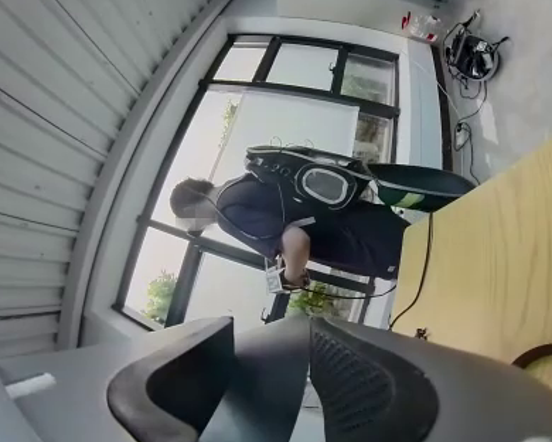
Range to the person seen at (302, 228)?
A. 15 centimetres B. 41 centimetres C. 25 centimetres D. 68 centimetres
D. 68 centimetres
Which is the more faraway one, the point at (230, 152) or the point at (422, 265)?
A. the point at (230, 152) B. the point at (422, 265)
A. the point at (230, 152)
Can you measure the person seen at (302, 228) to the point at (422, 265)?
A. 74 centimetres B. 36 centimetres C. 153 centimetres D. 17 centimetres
B. 36 centimetres
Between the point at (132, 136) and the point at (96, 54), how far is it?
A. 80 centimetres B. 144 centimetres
A. 80 centimetres
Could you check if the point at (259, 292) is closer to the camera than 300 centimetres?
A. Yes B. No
A. Yes
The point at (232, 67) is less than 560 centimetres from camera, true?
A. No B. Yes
B. Yes
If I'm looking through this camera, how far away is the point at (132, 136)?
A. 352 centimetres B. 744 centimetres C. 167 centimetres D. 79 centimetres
C. 167 centimetres
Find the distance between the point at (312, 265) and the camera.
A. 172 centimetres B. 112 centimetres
A. 172 centimetres
